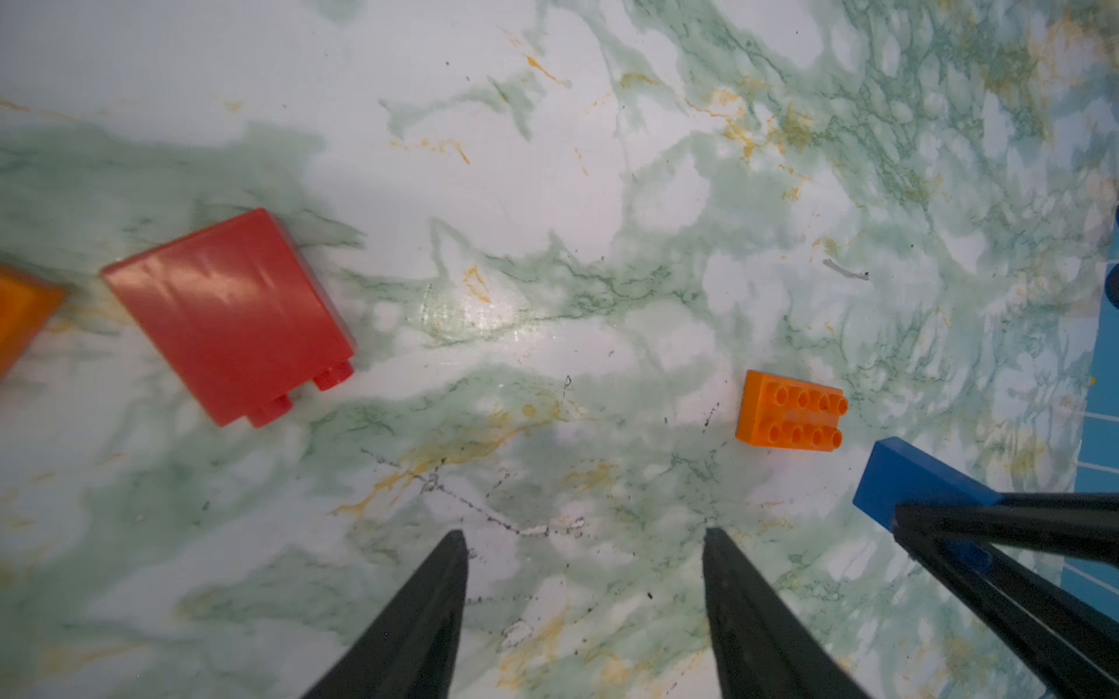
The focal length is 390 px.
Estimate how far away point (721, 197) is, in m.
0.173
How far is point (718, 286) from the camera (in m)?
0.176
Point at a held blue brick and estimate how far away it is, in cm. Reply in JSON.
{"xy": [909, 485], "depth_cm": 15.9}
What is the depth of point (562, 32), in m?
0.135
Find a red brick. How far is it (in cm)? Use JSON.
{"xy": [229, 316], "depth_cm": 9.2}
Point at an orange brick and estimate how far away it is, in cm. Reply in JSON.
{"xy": [790, 409], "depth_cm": 18.9}
